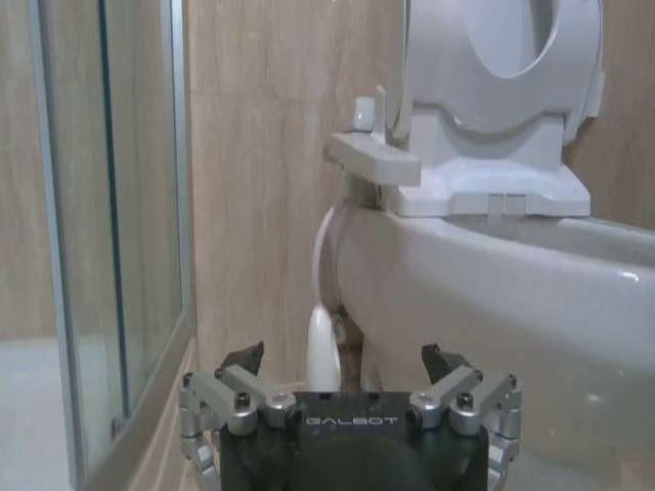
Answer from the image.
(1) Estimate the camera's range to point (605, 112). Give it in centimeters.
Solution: Seen from the camera, point (605, 112) lies at a depth of 90.1 centimeters.
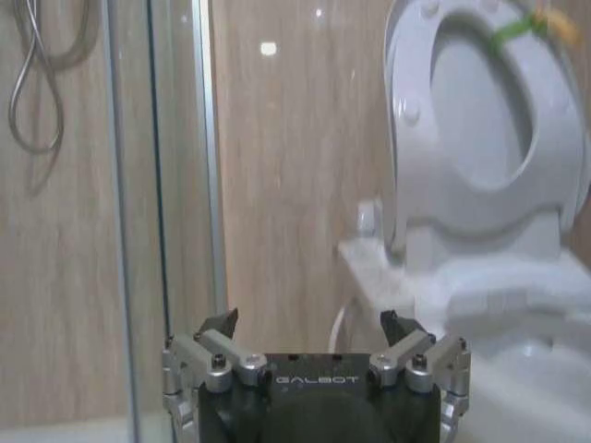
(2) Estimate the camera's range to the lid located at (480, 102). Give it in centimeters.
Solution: Seen from the camera, the lid located at (480, 102) lies at a depth of 66.7 centimeters.
